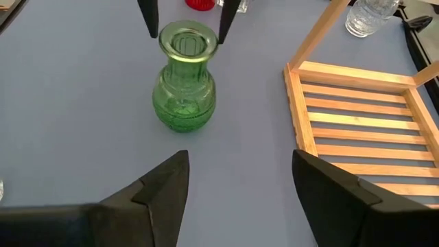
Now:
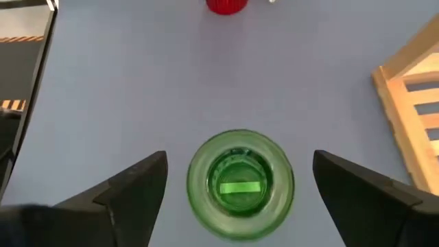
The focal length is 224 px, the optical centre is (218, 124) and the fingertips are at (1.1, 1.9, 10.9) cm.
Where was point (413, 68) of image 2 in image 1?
[303, 66]
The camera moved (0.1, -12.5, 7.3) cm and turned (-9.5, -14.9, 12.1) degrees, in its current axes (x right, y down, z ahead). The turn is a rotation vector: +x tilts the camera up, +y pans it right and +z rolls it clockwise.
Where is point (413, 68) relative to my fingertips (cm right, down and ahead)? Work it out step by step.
Same point in image 1: (303, 66)
Lens distortion: small
With the camera's turn undone = (303, 66) rotated by (9.5, 14.9, -12.1) degrees = (365, -16)
Shift in y = -16 - 68 = -84 px
Pixels from centre = -16 - 124 = -140 px
Depth = (focal length * move down - pixels from centre * move ahead) / shift = (224 * (-12.5) - (-140) * 7.3) / (-84) = (-2800 - (-1022)) / (-84) = -1778 / (-84) = 21.2 cm
Right of the camera: about 18.7 cm
Down from the camera: about -5.3 cm
Offset = (right, down, depth) - fingertips = (18.7, -5.3, 21.2) - (1.1, 1.9, 10.9) = (17.6, -7.2, 10.3) cm
Between the fingers? no
